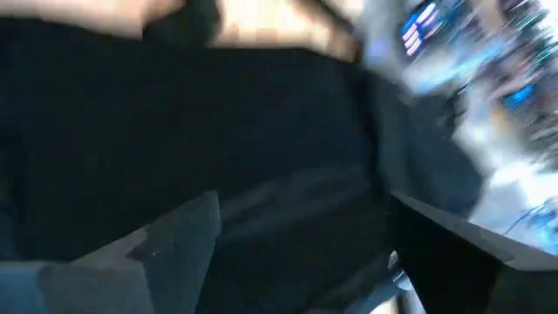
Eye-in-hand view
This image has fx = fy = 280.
What is the distance between the camera and the point at (408,263)? I need it in cm.
9.1 cm.
Nearer to camera: the point at (448,267), or the point at (118,284)?
The point at (118,284).
what is distance of the point at (152,268) to the camera
I need it in cm.
5.9 cm.
What's the straight distance from the point at (417,211) over to the point at (418,260)? I need it in cm.
1.5 cm.
